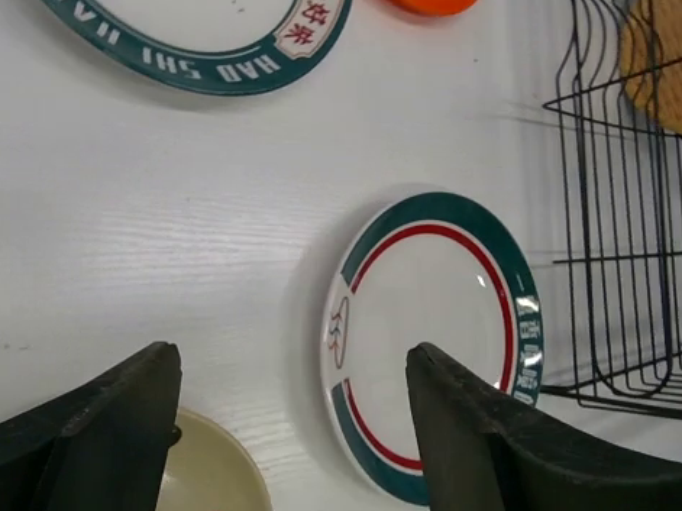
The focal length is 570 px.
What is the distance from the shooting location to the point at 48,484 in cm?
7.4

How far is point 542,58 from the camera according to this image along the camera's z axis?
18.92 inches

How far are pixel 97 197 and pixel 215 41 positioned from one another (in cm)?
10.2

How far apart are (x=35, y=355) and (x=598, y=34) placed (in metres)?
0.535

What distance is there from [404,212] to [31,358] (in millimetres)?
217

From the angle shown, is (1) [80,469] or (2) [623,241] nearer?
(1) [80,469]

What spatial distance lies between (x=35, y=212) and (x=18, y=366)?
0.217 ft

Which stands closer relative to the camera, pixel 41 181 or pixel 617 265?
pixel 41 181

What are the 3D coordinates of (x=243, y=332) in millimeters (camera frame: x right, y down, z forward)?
(-51, 40, 293)

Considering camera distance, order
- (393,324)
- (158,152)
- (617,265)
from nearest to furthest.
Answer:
(158,152)
(393,324)
(617,265)

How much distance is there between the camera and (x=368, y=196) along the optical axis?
353mm

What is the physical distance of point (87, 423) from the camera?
8.8 centimetres

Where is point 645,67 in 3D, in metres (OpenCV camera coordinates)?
(0.284, -0.175, 0.551)

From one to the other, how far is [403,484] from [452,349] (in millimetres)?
97

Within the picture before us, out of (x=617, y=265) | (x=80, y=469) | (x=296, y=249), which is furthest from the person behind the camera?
(x=617, y=265)

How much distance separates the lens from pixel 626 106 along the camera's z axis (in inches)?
22.09

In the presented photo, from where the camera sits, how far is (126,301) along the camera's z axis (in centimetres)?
25.8

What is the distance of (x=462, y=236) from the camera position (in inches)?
15.20

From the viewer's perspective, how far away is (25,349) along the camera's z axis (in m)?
0.230

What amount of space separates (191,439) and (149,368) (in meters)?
0.157

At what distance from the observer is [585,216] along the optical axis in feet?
1.602

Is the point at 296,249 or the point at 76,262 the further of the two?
the point at 296,249

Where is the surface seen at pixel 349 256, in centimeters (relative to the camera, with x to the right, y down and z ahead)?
(0.4, 0.1, 31.2)
